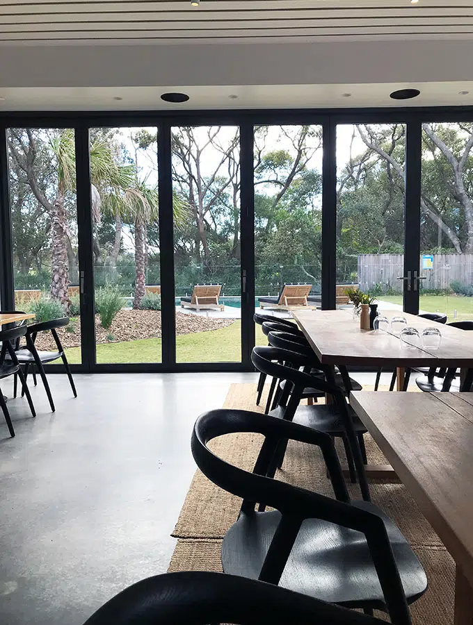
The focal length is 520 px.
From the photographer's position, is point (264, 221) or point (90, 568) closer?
point (90, 568)

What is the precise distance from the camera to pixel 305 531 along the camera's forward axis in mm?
1600

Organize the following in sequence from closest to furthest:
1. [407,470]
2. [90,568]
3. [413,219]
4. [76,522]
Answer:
[407,470]
[90,568]
[76,522]
[413,219]

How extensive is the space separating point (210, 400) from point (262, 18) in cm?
364

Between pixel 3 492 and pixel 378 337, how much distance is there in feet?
8.17

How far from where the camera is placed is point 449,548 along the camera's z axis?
915mm

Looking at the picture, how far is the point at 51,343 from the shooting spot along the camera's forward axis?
22.1 ft

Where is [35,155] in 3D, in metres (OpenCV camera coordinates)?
(-2.58, -2.02, 6.70)

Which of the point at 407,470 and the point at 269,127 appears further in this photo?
the point at 269,127

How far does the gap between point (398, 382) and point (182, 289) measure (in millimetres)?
3477

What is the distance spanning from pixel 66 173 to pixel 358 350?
518cm

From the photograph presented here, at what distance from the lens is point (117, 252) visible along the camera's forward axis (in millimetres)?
6762

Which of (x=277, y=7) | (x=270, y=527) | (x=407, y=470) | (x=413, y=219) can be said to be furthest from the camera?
(x=413, y=219)

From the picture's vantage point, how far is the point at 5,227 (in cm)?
672

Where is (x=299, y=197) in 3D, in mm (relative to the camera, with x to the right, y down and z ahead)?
(808, -1477, 6684)

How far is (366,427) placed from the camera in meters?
1.56

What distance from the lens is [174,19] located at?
4.82 meters

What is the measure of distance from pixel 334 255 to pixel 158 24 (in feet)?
10.9

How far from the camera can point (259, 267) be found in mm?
6730

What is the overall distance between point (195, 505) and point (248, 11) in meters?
4.20

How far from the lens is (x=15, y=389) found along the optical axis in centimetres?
541

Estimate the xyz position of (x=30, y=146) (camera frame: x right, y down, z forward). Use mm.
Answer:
(-2646, -2137, 6684)

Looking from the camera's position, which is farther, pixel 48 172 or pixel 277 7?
pixel 48 172
